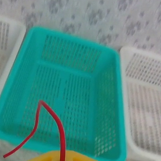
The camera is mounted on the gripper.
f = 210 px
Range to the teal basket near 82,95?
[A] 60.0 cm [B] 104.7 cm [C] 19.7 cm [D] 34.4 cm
A

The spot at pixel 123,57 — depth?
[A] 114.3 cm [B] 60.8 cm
B

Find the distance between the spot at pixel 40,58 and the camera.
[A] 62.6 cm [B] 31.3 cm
A

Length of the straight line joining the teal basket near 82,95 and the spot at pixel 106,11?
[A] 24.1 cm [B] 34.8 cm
A

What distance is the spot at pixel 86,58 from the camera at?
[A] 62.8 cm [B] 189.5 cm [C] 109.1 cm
A

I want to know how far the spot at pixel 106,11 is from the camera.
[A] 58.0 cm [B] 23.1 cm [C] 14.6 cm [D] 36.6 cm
A

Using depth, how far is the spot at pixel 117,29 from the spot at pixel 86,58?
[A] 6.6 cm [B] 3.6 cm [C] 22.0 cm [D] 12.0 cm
D

